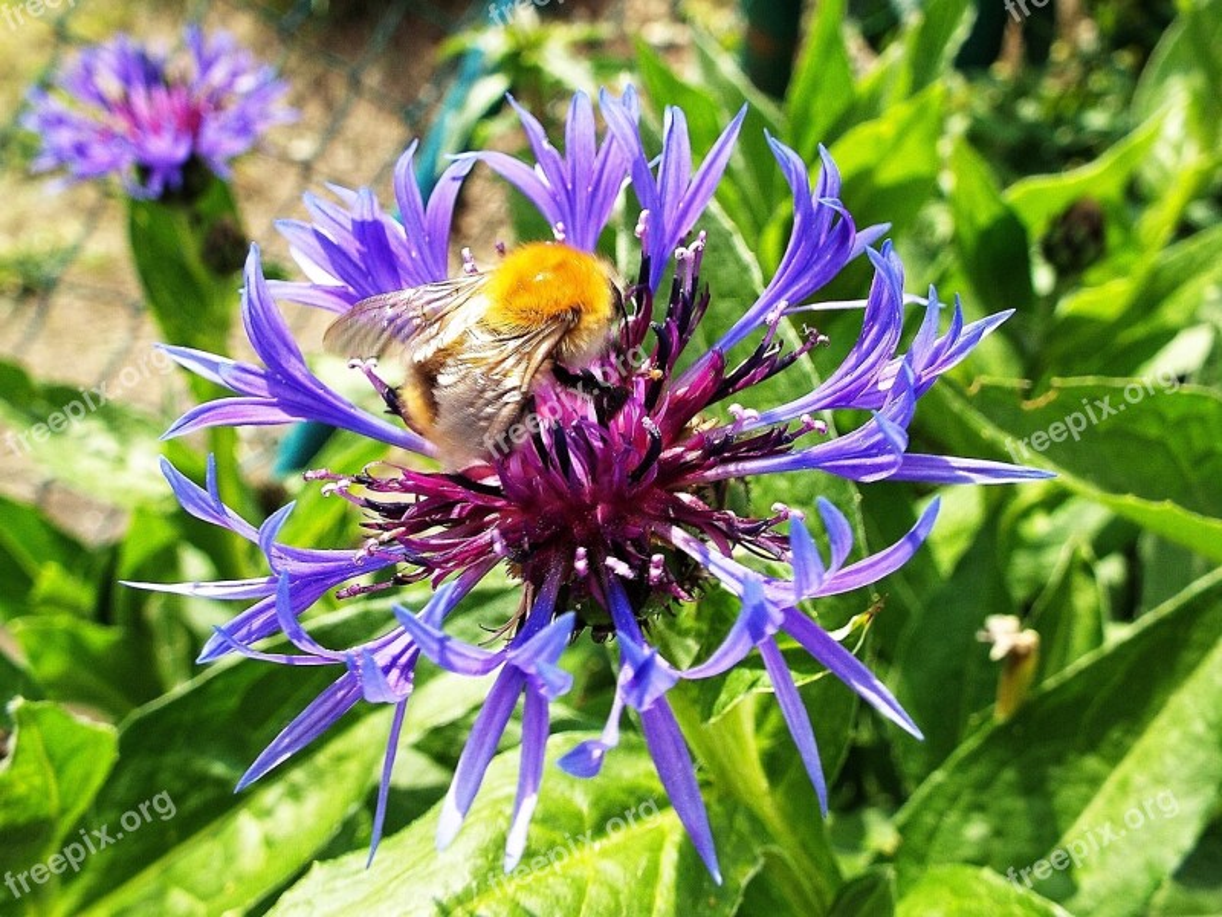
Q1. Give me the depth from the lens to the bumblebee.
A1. 11.6 cm.

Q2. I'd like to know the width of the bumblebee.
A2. 0.9 cm.

